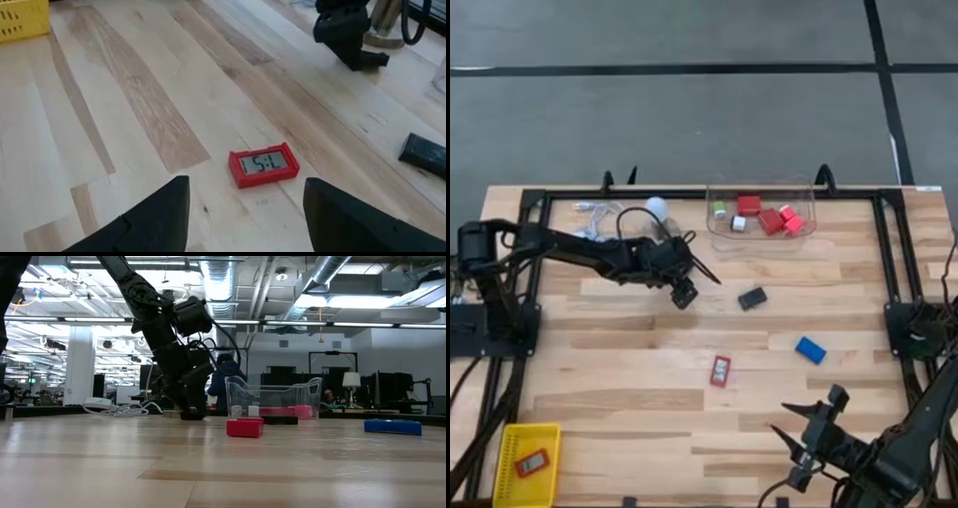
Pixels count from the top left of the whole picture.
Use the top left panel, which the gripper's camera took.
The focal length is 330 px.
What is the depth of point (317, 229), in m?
0.094
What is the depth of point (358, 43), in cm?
40.5
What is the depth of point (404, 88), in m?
0.444
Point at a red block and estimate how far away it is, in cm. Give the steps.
Position in the image: (262, 165)
Endpoints: (232, 171), (296, 160)
Size in pixels = √((296 - 232)² + (171 - 160)²) = 65 px
Actual size ≈ 6.4 cm
Distance from the camera = focal length · actual size / size in pixels = 330 · 6.4 / 65 = 32.5 cm
